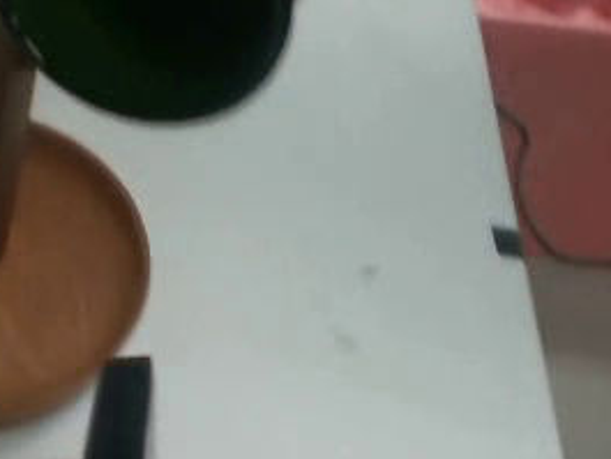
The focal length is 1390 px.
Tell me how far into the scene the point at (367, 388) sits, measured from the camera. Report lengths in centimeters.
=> 59.1 cm
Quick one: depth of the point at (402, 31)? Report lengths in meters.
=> 0.736 m
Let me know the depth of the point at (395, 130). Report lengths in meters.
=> 0.689 m
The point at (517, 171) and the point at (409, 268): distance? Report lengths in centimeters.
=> 71.0 cm
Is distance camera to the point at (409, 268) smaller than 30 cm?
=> no
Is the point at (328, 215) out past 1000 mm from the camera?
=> no
